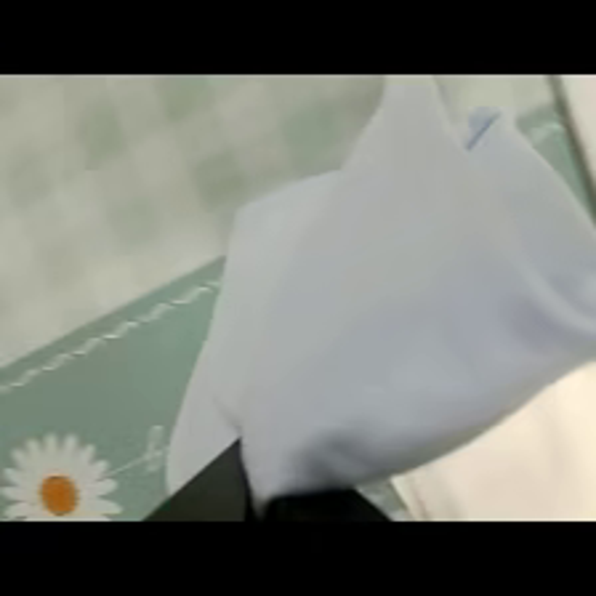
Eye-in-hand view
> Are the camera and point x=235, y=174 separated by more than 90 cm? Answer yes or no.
no
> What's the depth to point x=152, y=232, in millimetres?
Depth: 544 mm.
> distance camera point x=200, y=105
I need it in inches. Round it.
About 21 in.
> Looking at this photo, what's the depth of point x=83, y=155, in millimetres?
It's 549 mm away.
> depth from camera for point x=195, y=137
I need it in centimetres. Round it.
Maybe 52 cm.
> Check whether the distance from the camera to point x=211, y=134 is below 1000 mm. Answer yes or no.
yes
